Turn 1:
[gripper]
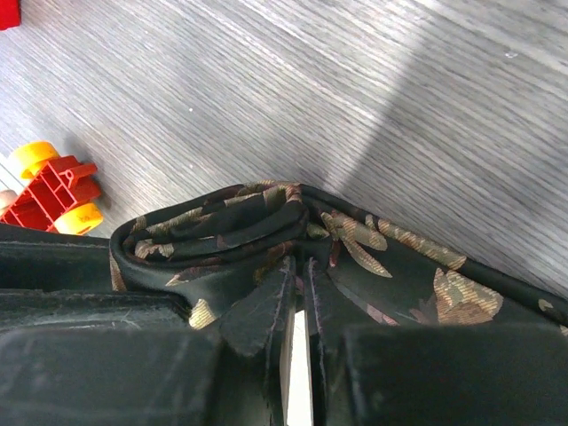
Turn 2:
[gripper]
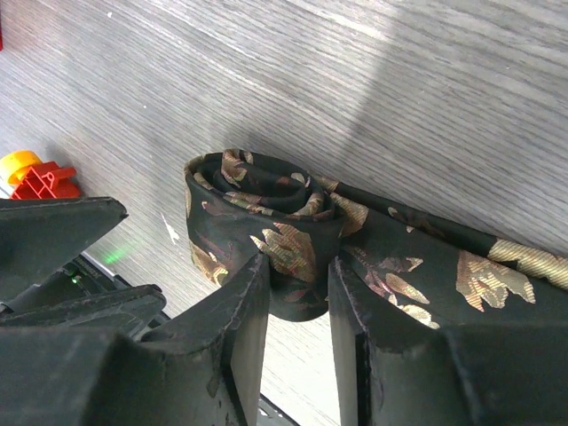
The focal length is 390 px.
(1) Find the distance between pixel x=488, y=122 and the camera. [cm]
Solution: Depth: 11.7 centimeters.
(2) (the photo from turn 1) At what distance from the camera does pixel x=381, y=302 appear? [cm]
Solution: Close to 14.2 centimeters.
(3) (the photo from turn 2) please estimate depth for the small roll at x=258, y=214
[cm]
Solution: I'd estimate 13.9 centimeters.
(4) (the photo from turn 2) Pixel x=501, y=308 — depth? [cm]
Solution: Close to 12.9 centimeters.
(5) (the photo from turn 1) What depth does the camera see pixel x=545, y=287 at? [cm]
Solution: Estimated at 11.2 centimeters.
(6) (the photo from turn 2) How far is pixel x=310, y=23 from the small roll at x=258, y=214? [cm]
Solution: Looks like 7.0 centimeters.
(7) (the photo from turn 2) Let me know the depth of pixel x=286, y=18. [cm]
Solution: The camera is 14.1 centimeters from pixel x=286, y=18.
